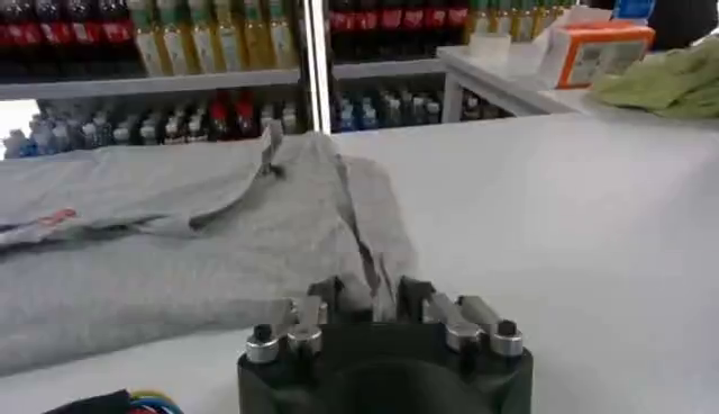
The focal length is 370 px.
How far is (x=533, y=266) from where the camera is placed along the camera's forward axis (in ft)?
0.814

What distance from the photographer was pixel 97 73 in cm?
101.0

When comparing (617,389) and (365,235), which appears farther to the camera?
(365,235)

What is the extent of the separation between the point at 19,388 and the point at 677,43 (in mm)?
1299

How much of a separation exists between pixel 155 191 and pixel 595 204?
0.374 m

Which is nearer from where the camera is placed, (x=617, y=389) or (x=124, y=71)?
(x=617, y=389)

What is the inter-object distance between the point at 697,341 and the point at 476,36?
851mm

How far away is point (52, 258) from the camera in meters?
0.245

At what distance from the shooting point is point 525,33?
1174 millimetres

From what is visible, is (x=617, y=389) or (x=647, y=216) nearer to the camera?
(x=617, y=389)

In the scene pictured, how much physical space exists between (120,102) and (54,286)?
47.15 inches

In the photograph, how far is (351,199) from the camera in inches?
12.12

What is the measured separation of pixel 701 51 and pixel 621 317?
0.489 metres

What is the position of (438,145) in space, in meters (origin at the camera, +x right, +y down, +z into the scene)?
(0.081, -0.073, 0.401)

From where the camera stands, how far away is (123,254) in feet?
0.814

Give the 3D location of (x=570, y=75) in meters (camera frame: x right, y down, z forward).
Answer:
(0.343, -0.229, 0.613)

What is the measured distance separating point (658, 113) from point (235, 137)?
3.455ft

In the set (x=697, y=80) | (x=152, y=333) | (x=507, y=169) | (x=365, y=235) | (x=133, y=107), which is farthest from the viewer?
(x=133, y=107)

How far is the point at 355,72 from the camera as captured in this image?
110.5 centimetres

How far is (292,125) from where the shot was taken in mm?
1176

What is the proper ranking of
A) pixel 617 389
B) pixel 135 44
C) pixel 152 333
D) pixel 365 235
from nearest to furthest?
pixel 617 389
pixel 152 333
pixel 365 235
pixel 135 44

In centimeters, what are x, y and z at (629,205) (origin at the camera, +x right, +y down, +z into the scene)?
(22.4, -0.7, 31.1)

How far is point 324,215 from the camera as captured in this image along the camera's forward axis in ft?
0.932
